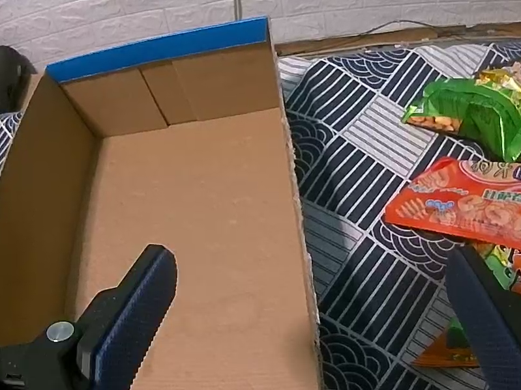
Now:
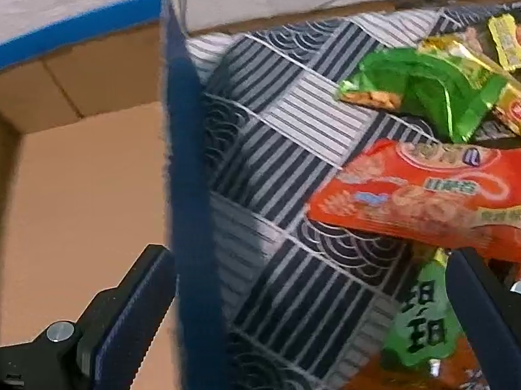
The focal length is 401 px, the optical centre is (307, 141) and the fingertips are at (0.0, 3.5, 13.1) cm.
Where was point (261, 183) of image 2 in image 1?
[344, 191]
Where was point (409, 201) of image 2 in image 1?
[472, 208]
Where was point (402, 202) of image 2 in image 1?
[466, 208]
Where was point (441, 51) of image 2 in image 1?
[495, 84]
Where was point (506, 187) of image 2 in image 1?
out of view
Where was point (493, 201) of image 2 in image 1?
out of view
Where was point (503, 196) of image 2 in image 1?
out of view
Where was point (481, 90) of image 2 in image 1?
out of view
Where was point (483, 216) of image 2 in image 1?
out of view
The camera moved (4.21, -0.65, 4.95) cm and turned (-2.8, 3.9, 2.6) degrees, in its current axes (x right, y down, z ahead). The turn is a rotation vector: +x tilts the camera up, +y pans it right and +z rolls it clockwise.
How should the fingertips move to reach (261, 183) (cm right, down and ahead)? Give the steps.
Match in image 1: (344, 191)
Lens distortion: small
With the camera's turn undone = (344, 191) rotated by (2.8, -3.9, -2.6) degrees = (318, 170)
Disparity in x = 318 − 261 = 57 px
Pixels from centre = 318 − 307 = 11 px
Depth = (focal length × move right − pixels from centre × move ahead) ÷ disparity = (401 × 4.21 − 11 × 4.95) ÷ 57 = (1688.21 − 54.45) ÷ 57 = 1633.76 ÷ 57 = 28.7 cm
Right of the camera = (x − centre x) × depth ÷ focal length = (261 − 307) × 28.7 ÷ 401 = -3.3 cm
Down from the camera = (y − centre y) × depth ÷ focal length = (183 − 141) × 28.7 ÷ 401 = 3.0 cm
Offset = (right, down, depth) − fingertips = (-3.3, 3.0, 28.7) − (0.0, 3.5, 13.1) = (-3.3, -0.5, 15.6) cm
Between the fingers? no
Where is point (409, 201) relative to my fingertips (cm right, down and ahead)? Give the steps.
Match in image 1: (472, 208)
Lens distortion: too large to triangulate
Estimated depth ≈ 23.8 cm
Right of the camera ≈ 6.2 cm
Down from the camera ≈ 3.7 cm
Offset = (right, down, depth) − fingertips = (6.2, 3.7, 23.8) − (0.0, 3.5, 13.1) = (6.2, 0.2, 10.7) cm
Between the fingers? no
